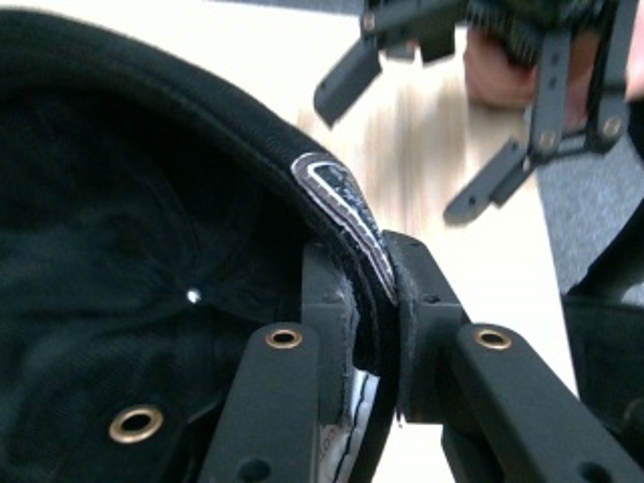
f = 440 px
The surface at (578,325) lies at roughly 41 centimeters from the camera.
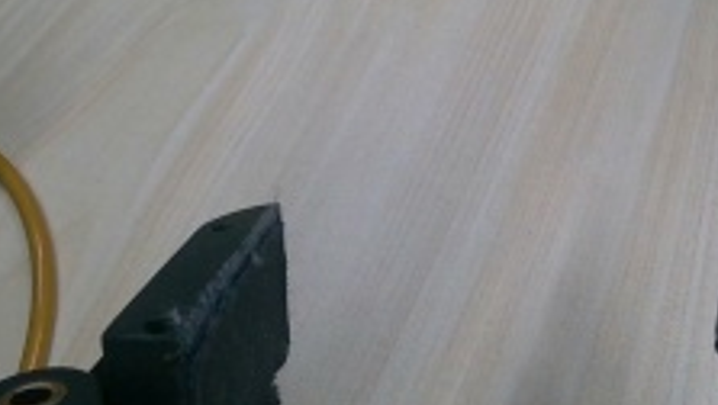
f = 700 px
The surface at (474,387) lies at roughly 15 centimeters from the camera.
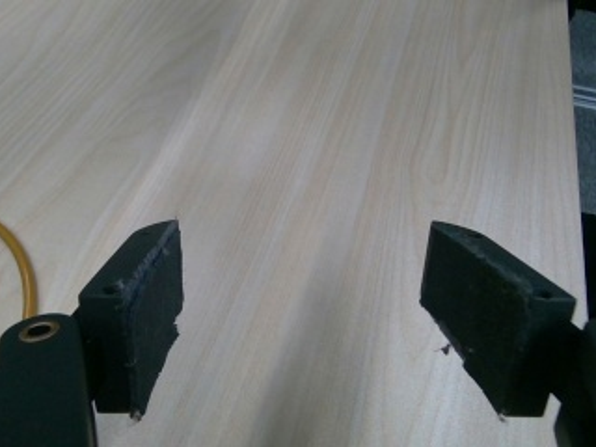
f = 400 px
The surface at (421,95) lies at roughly 25 centimeters from the camera.
